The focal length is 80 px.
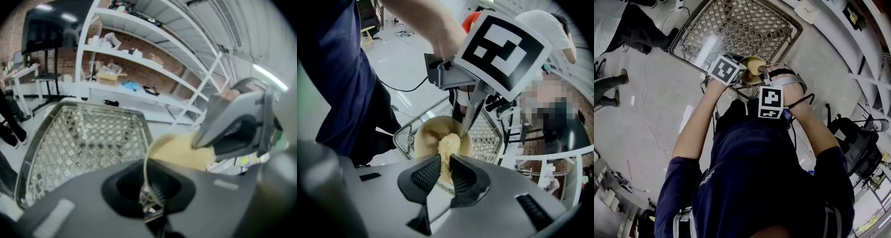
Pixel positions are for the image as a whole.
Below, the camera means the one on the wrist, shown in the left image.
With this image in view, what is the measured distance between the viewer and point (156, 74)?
4.859ft

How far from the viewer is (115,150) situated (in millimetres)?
298

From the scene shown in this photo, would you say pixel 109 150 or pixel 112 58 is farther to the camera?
pixel 112 58

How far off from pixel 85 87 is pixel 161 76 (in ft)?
4.997

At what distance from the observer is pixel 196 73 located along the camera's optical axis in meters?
1.636

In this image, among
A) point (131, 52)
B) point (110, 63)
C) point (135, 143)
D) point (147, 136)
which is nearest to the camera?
point (135, 143)

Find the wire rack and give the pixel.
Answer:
(83, 143)

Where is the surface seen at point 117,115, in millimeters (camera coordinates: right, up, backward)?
(-194, 18, -460)

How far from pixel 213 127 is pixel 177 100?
5.643ft

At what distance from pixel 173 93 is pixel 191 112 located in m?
1.026

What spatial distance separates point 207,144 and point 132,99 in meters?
1.643

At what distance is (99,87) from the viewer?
2.527ft

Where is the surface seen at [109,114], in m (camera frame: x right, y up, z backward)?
(-0.242, 0.028, -0.437)

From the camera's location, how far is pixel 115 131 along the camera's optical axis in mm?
371

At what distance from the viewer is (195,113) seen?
2225mm

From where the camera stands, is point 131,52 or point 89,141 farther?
point 131,52

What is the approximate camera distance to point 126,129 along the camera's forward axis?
0.413 meters

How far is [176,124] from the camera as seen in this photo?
194.4 cm
